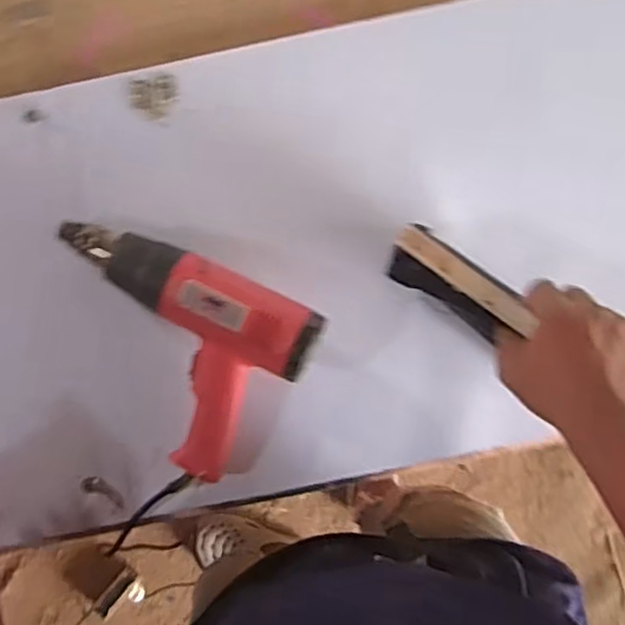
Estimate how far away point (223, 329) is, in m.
0.57
